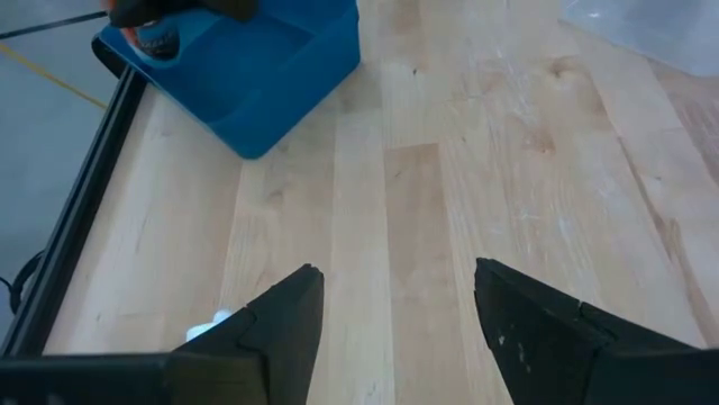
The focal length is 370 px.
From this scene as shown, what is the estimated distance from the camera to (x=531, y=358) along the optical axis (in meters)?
0.07

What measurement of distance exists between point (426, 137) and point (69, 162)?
6.577 feet

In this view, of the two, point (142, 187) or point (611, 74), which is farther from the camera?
point (142, 187)

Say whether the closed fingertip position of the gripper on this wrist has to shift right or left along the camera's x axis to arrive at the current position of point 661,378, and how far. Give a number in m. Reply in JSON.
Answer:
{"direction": "right", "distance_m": 0.028}

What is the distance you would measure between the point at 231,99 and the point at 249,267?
201 millimetres

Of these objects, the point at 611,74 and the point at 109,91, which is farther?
the point at 109,91

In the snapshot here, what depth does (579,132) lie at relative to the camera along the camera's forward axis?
0.969 ft

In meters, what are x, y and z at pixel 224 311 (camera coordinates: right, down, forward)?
(-0.110, 0.083, 0.288)

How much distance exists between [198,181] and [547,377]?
355 mm

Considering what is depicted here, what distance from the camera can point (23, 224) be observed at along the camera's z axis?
5.152ft

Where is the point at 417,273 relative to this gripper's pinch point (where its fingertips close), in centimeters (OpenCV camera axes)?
(3.0, 3.1, 16.0)

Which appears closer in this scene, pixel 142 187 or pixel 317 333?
pixel 317 333

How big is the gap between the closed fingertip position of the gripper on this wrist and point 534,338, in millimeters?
44

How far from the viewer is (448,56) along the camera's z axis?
36.5 cm

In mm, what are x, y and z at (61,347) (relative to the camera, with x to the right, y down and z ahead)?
(-255, 119, 304)

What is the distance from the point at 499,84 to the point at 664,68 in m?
0.13

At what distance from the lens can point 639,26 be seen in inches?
12.92

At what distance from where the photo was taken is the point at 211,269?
309mm

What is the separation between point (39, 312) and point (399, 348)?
0.31 meters

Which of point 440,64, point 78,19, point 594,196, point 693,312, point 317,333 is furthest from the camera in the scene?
point 78,19

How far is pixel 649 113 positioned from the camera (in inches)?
11.41

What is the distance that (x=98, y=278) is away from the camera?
33.0cm

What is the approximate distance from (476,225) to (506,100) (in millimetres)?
127

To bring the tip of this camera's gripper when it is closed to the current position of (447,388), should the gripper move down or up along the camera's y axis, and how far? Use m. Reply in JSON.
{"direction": "down", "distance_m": 0.097}

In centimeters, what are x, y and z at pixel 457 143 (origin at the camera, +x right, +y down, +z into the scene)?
(8.2, -5.4, 31.5)

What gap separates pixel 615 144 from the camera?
0.930 feet

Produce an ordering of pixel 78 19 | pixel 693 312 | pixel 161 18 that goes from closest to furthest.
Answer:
1. pixel 693 312
2. pixel 161 18
3. pixel 78 19
